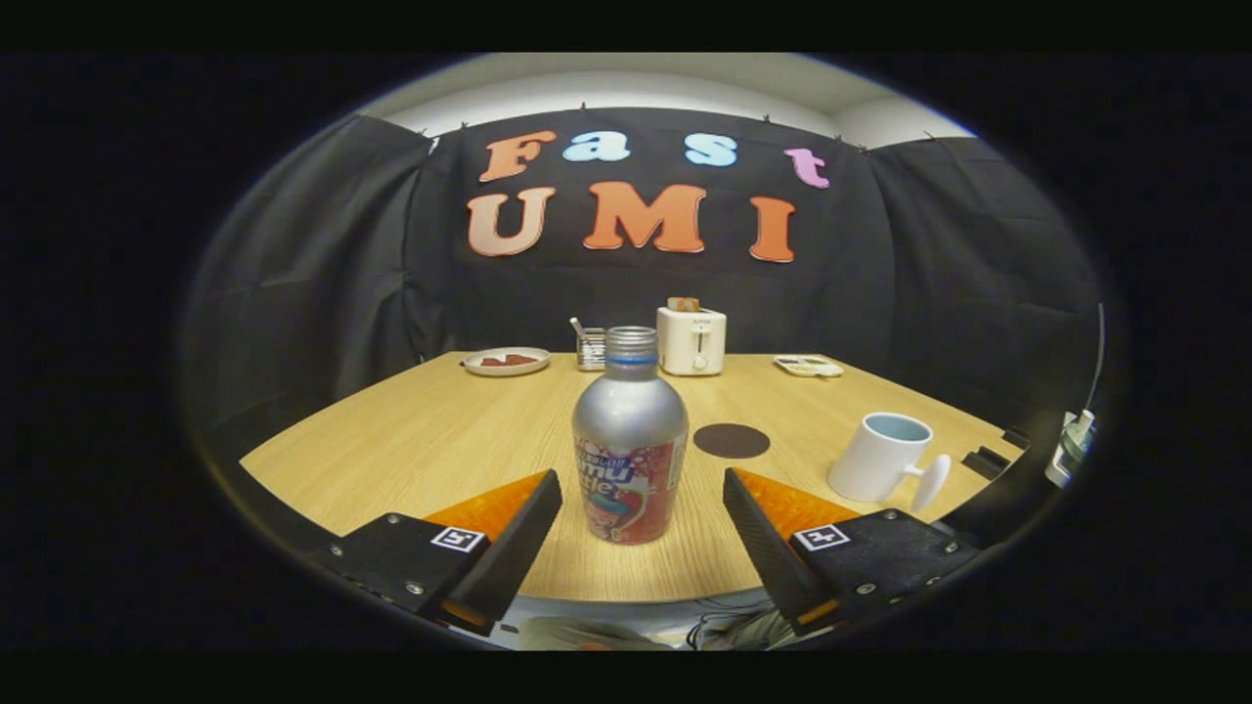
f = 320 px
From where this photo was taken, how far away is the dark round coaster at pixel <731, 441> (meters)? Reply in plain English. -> The dark round coaster at pixel <731, 441> lies at roughly 0.349 m from the camera.
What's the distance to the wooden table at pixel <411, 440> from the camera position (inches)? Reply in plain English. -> The camera sees the wooden table at pixel <411, 440> at a depth of 13.0 in.
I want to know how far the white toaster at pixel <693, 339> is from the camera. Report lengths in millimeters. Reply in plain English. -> From the lens, the white toaster at pixel <693, 339> is about 610 mm away.
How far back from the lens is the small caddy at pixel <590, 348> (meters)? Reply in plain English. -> From the lens, the small caddy at pixel <590, 348> is about 0.650 m away.
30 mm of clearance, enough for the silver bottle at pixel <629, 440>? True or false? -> false
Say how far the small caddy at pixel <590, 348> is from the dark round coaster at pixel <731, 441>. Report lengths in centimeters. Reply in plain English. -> A straight line from the small caddy at pixel <590, 348> to the dark round coaster at pixel <731, 441> would be 38.8 cm long.
